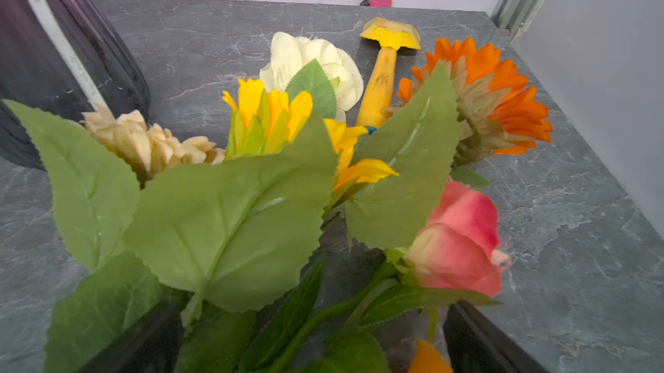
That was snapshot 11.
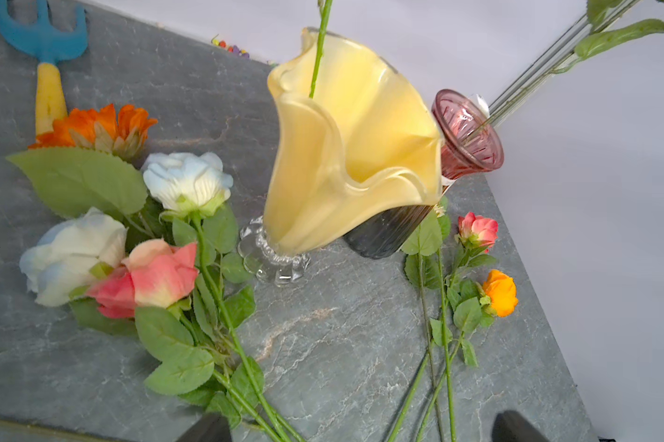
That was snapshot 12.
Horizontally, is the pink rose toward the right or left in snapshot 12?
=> Left
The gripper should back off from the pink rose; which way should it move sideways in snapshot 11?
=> Left
